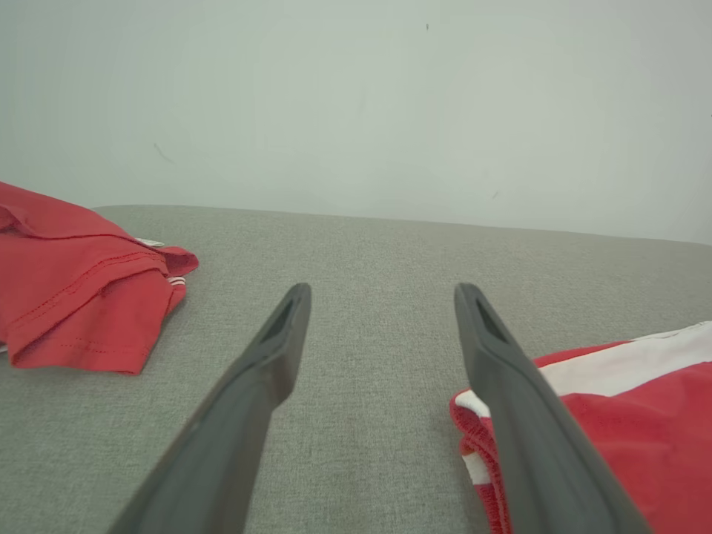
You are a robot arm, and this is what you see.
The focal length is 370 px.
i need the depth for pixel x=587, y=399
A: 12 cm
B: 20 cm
B

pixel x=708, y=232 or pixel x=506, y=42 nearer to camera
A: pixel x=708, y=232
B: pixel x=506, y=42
B

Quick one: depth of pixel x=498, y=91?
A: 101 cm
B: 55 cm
B

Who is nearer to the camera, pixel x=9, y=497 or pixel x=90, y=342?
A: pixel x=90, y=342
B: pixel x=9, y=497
B

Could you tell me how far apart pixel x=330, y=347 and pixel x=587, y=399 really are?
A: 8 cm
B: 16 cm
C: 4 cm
B

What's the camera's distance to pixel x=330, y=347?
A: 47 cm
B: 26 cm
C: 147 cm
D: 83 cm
B

